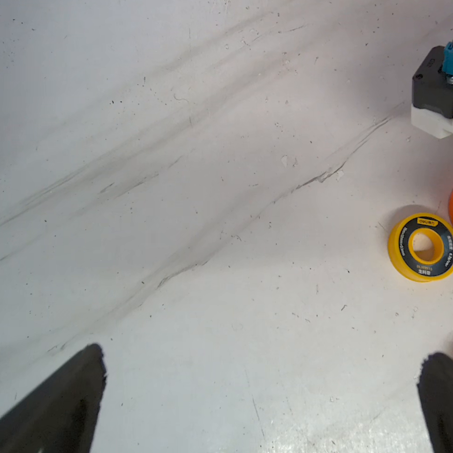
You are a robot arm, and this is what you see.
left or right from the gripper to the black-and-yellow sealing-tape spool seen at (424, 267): Right
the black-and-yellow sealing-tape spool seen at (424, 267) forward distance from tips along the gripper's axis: 0.145 m
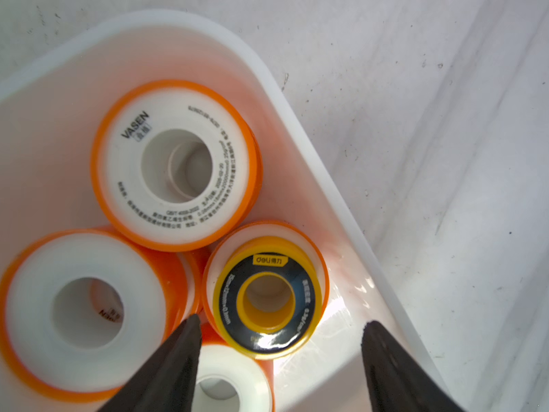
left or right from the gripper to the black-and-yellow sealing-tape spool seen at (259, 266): Left
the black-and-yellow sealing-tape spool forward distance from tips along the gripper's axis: 0.027 m
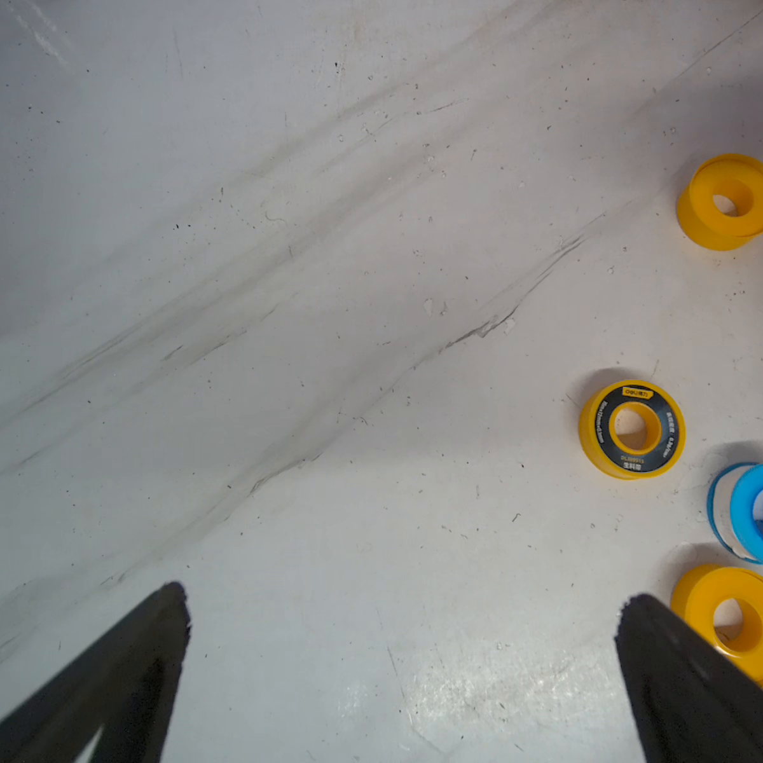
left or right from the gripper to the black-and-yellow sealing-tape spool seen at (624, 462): Right
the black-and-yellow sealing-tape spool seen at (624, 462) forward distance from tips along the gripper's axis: 0.136 m
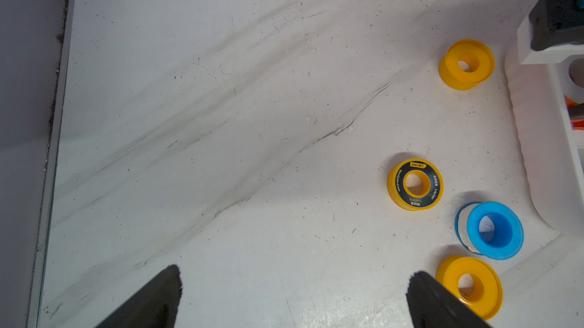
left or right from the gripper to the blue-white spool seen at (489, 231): Right
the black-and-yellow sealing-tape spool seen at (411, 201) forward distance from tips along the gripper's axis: 0.136 m
